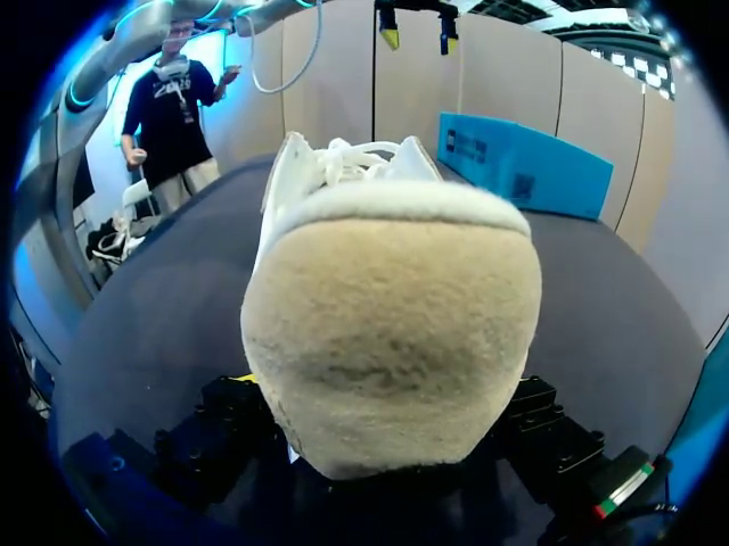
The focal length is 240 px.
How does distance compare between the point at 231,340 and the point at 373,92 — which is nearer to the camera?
the point at 231,340

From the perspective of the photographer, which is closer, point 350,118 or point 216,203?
point 216,203

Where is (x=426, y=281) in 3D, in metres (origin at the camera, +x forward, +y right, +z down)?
(0.045, 0.009, 0.000)

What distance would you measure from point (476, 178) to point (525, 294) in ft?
1.423

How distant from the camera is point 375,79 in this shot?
1129 millimetres

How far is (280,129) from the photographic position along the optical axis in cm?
152.4

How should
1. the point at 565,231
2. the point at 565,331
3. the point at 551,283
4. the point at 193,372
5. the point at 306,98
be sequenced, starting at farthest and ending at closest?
the point at 306,98, the point at 565,231, the point at 551,283, the point at 565,331, the point at 193,372

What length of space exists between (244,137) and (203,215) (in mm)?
1823

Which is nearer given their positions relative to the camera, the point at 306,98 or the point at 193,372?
the point at 193,372

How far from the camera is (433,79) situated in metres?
1.182

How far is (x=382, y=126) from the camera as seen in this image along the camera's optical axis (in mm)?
1365

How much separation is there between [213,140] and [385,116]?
1.529 meters

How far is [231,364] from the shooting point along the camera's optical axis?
130mm

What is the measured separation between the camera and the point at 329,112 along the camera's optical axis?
1353 mm

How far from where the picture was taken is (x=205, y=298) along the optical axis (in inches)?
6.90

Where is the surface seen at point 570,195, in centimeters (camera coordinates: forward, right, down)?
(32.4, 35.6, -15.9)

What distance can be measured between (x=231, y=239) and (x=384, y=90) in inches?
59.80

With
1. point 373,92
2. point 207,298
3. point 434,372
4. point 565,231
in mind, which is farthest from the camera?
point 373,92

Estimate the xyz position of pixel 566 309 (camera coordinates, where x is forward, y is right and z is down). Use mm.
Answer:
(170, 170, 28)

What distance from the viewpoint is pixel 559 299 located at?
180mm

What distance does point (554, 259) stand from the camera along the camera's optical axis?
0.231 m

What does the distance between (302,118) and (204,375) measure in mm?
1890

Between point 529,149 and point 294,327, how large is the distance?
1.297ft
